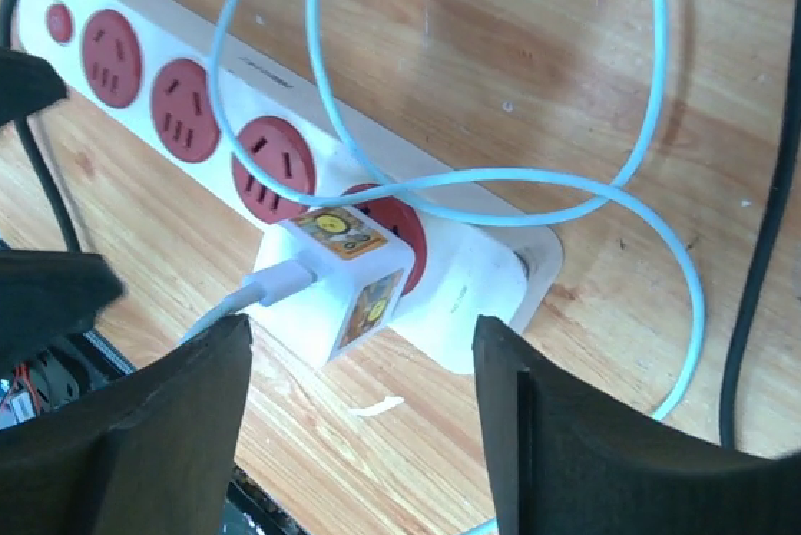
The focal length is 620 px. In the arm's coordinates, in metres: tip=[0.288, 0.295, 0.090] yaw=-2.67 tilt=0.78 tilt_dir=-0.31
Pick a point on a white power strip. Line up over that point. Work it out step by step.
White power strip: at (93, 16)
Spot straight below the gripper: (448, 275)
Gap right in the image ≈ -0.160 m
Gap up in the image ≈ 0.072 m
Image right, in the arm's axes = (cos(yaw), sin(yaw)) = (cos(-2.67), sin(-2.67)) = (-0.891, -0.454)
Image up, in the arm's axes = (-sin(yaw), cos(yaw)) = (0.454, -0.891)
Move = gap right × image right + gap up × image up = -0.160 × (-0.891, -0.454) + 0.072 × (0.454, -0.891) = (0.175, 0.008) m
New position = tip + move = (0.288, 0.295) + (0.175, 0.008) = (0.463, 0.303) m
Distance to move = √(0.175² + 0.008²) = 0.175 m
Lined up before moving (within 0.02 m)? 0.175 ≥ 0.02, so no
